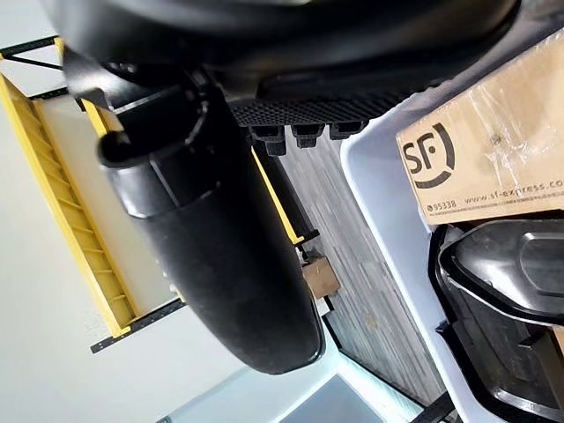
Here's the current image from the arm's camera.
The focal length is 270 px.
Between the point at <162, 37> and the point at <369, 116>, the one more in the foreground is the point at <162, 37>.
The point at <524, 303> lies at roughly 0.305 metres from the camera.
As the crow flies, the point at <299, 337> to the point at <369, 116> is 0.072 metres.
